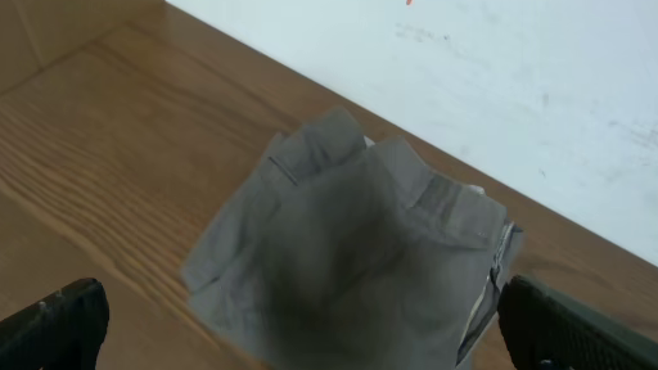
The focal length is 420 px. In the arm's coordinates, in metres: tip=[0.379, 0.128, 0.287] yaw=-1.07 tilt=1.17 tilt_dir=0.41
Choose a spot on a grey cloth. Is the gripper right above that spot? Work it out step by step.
Grey cloth: at (355, 252)
Spot straight below the gripper: below the image
Error right in the image ≈ 0.101 m
Error up in the image ≈ 0.142 m
Image right, in the arm's axes = (cos(yaw), sin(yaw)) = (cos(-1.07), sin(-1.07)) = (0.480, -0.877)
Image up, in the arm's axes = (-sin(yaw), cos(yaw)) = (0.877, 0.480)
Move = error right × image right + error up × image up = 0.101 × (0.480, -0.877) + 0.142 × (0.877, 0.480) = (0.173, -0.020) m
New position = tip + move = (0.379, 0.128) + (0.173, -0.020) = (0.552, 0.108) m
Length of the move = √(0.173² + (-0.020)²) = 0.174 m
Lined up (within 0.02 m)? 0.174 ≥ 0.02, so no
